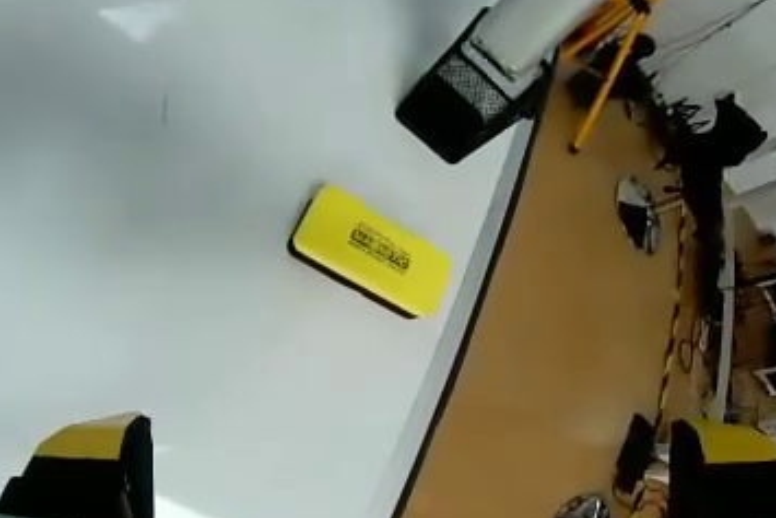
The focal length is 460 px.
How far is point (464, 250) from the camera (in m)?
0.377
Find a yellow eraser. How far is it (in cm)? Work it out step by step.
Pixel: (344, 239)
Opposite edges: (305, 215), (443, 295)
Apparent span = √((443 - 305)² + (295 - 215)²) = 160 px
True span ≈ 11.0 cm
Distance = focal length × true span / apparent span = 460 × 11.0 / 160 = 31.6 cm
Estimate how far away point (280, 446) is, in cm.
25.8
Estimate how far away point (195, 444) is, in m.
0.232
